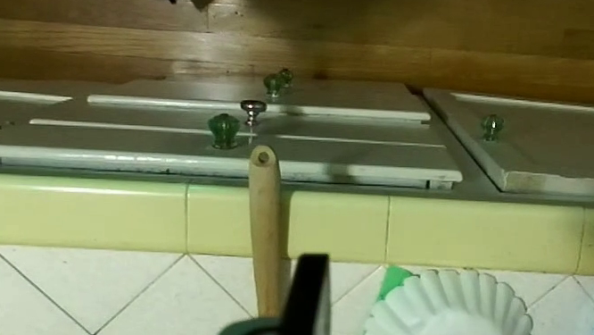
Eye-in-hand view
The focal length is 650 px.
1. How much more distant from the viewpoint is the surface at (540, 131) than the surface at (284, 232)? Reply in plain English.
About 34.8 centimetres further away.
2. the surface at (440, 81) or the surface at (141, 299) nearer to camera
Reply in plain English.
I'd say the surface at (141, 299).
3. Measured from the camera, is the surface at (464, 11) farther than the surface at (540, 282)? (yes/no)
yes
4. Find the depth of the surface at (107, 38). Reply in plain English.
Estimated at 135.6 centimetres.
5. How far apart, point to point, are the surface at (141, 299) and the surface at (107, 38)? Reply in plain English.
It comes to 93.5 centimetres.
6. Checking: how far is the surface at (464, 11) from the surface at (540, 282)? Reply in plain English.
My estimate is 87.6 centimetres.
